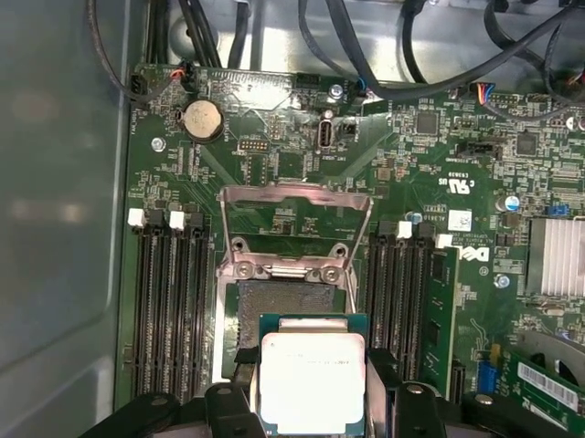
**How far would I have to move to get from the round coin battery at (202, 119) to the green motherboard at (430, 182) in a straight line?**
13.1 centimeters

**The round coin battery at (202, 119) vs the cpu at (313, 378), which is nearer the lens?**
The cpu

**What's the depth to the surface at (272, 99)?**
20.2 centimeters

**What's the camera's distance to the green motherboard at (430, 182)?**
20.5 centimeters

